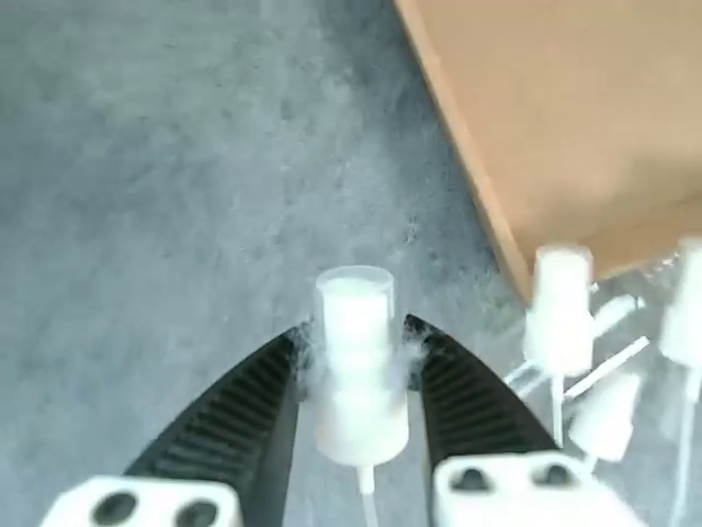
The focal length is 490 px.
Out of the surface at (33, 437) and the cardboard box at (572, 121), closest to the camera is the cardboard box at (572, 121).
